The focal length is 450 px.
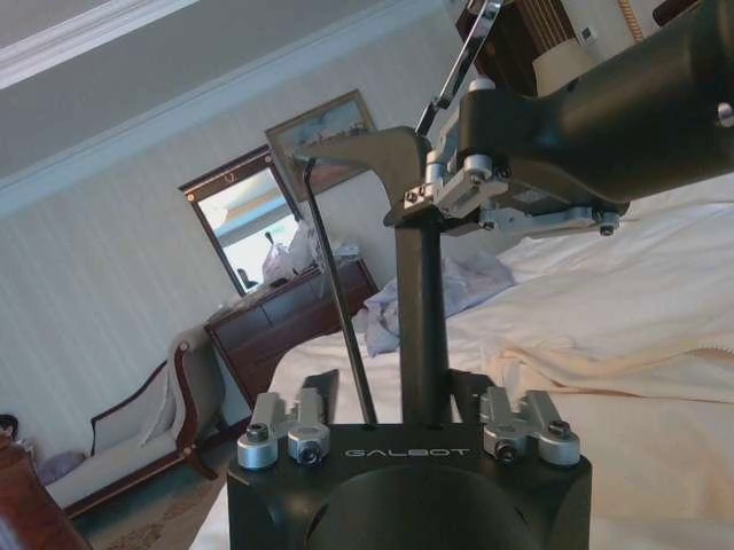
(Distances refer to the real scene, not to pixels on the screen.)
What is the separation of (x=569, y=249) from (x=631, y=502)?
3.072ft

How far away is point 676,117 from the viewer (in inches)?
4.99

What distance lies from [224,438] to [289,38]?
295.0 centimetres

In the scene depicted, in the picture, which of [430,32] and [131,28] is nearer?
[131,28]

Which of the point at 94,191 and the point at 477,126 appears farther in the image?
the point at 94,191

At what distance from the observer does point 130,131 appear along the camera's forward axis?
3255 millimetres

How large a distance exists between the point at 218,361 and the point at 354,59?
97.92 inches

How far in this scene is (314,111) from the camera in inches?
133.83

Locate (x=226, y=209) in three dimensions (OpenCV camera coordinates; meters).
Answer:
(-1.049, -0.538, 3.321)

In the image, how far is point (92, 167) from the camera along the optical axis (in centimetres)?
323.4

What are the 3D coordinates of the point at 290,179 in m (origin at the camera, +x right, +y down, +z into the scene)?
(-0.587, -0.770, 3.380)

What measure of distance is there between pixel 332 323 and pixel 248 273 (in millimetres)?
808

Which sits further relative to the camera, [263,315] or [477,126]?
[263,315]

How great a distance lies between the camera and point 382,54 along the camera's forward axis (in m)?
3.451

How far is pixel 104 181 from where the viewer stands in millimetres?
3249

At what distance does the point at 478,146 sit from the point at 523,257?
1.317 meters

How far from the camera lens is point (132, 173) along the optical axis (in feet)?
10.722

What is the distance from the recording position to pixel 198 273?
333.8 centimetres

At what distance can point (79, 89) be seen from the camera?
2619 mm

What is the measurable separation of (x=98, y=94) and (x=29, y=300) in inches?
61.87

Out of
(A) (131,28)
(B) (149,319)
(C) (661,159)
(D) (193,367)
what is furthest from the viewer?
(B) (149,319)

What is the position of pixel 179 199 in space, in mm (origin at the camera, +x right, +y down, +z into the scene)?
(-1394, -606, 3311)

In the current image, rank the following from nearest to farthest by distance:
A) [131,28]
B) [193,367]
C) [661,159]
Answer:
[661,159], [131,28], [193,367]
